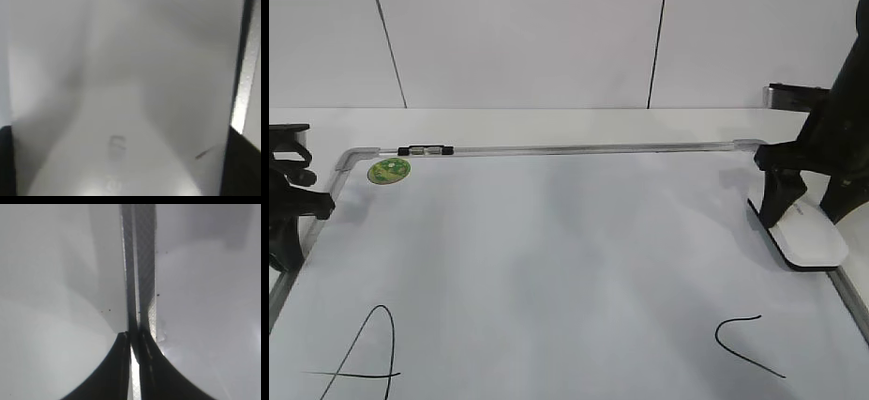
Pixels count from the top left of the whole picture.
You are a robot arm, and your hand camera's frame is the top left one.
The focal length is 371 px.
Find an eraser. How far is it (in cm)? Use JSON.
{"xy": [117, 39], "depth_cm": 9.0}
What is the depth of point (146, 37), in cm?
9.0
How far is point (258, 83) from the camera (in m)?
0.140
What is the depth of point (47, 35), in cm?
9.2
